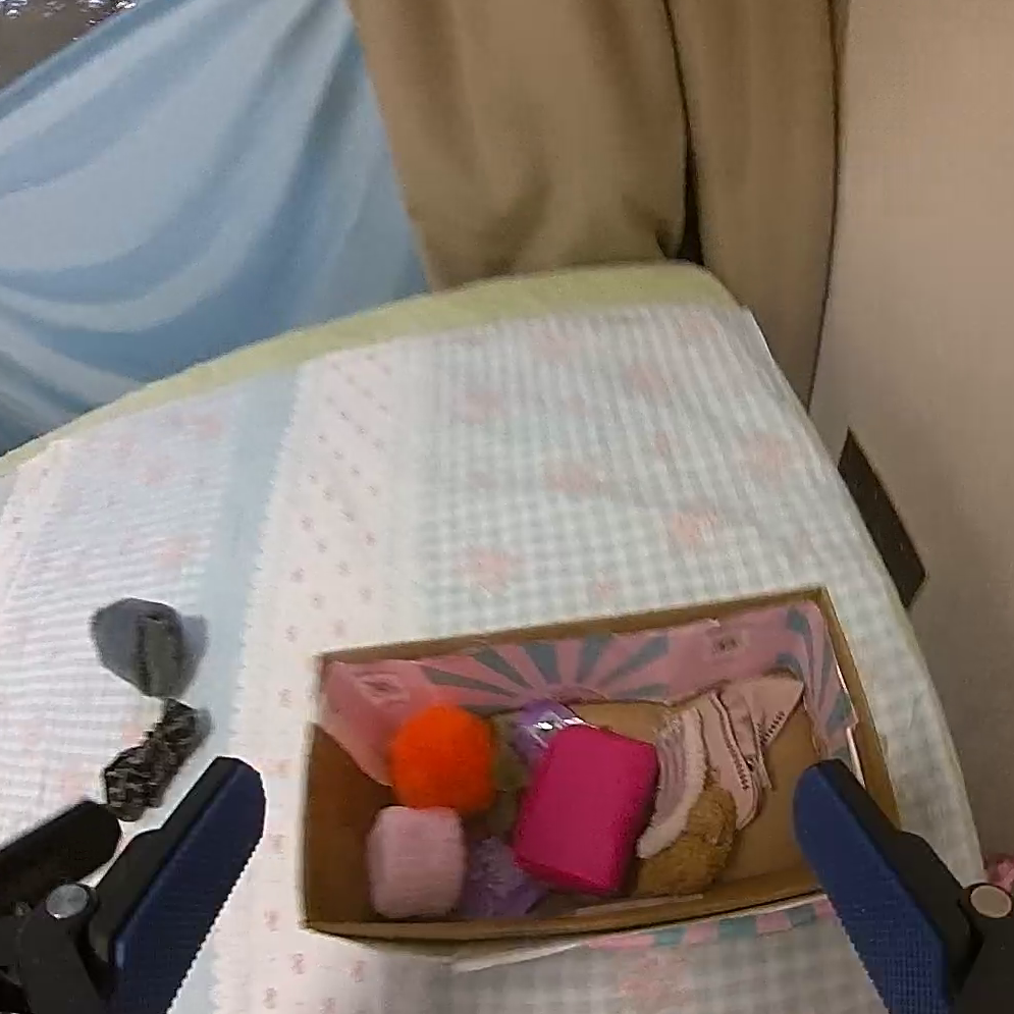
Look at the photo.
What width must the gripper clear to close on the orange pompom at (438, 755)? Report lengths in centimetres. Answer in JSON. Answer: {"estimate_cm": 6.8}
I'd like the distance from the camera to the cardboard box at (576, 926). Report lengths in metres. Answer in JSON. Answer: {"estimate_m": 0.265}
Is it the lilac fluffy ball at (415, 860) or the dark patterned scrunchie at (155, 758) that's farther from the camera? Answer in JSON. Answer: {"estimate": "dark patterned scrunchie"}
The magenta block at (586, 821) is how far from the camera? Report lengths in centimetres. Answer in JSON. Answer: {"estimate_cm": 34.5}
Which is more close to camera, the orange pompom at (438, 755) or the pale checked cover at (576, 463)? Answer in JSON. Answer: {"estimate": "orange pompom"}
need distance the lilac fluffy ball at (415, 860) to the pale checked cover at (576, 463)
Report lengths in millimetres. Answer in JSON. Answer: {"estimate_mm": 369}
